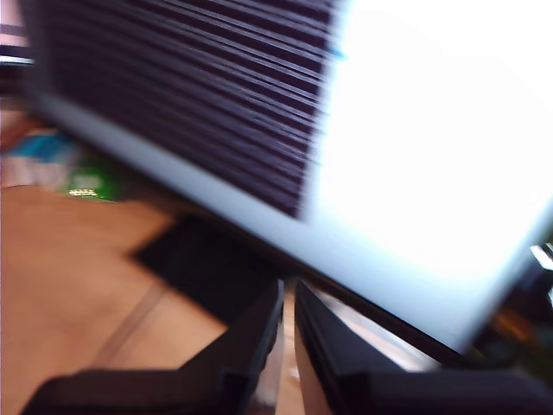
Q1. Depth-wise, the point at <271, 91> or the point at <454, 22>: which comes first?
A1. the point at <454, 22>

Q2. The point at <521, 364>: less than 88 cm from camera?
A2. yes

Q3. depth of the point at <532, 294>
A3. 37.1 cm

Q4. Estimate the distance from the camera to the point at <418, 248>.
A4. 30.0 cm

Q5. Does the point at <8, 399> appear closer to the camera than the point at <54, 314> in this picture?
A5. yes

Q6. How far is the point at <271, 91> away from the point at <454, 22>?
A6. 13.6 cm

